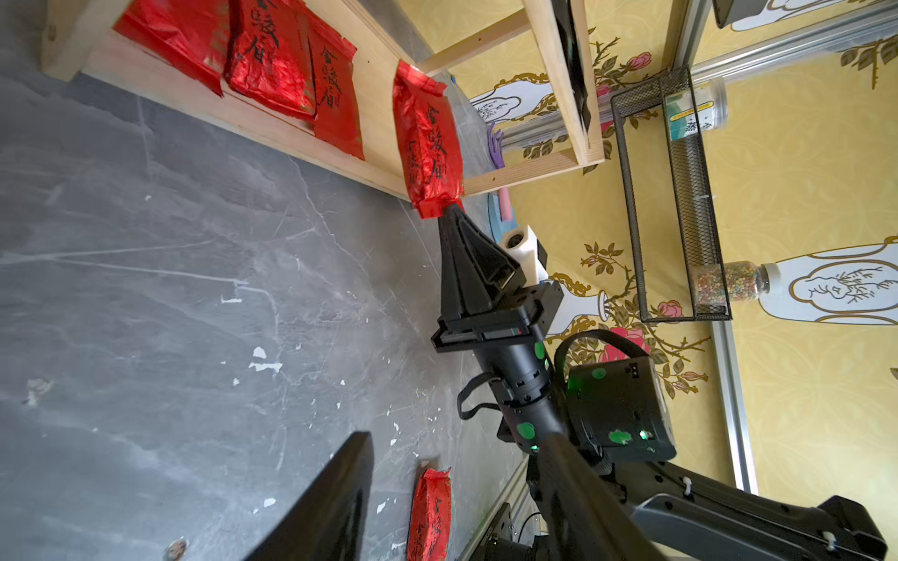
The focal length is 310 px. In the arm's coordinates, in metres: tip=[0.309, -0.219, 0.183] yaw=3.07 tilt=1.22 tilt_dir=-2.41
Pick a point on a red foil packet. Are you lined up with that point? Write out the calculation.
Red foil packet: at (338, 129)
Spot straight below the gripper: (168, 412)
Error right in the image ≈ 0.062 m
Error up in the image ≈ 0.203 m
Image right, in the arm's axes = (cos(yaw), sin(yaw)) = (cos(3.07), sin(3.07)) = (-0.997, 0.072)
Image up, in the arm's axes = (-sin(yaw), cos(yaw)) = (-0.072, -0.997)
Move = error right × image right + error up × image up = 0.062 × (-0.997, 0.072) + 0.203 × (-0.072, -0.997) = (-0.076, -0.198) m
Goal = tip + move = (0.309, -0.219) + (-0.076, -0.198) = (0.233, -0.417) m
Distance to move = √((-0.076)² + (-0.198)²) = 0.212 m
Lined up (within 0.02 m)? 0.212 ≥ 0.02, so no
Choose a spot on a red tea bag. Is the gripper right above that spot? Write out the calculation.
Red tea bag: at (422, 111)
Spot straight below the gripper: (168, 412)
Error right in the image ≈ 0.057 m
Error up in the image ≈ 0.181 m
Image right, in the arm's axes = (cos(yaw), sin(yaw)) = (cos(3.07), sin(3.07)) = (-0.997, 0.072)
Image up, in the arm's axes = (-sin(yaw), cos(yaw)) = (-0.072, -0.997)
Move = error right × image right + error up × image up = 0.057 × (-0.997, 0.072) + 0.181 × (-0.072, -0.997) = (-0.070, -0.176) m
Goal = tip + move = (0.309, -0.219) + (-0.070, -0.176) = (0.239, -0.395) m
Distance to move = √((-0.070)² + (-0.176)²) = 0.189 m
Lined up (within 0.02 m)? 0.189 ≥ 0.02, so no
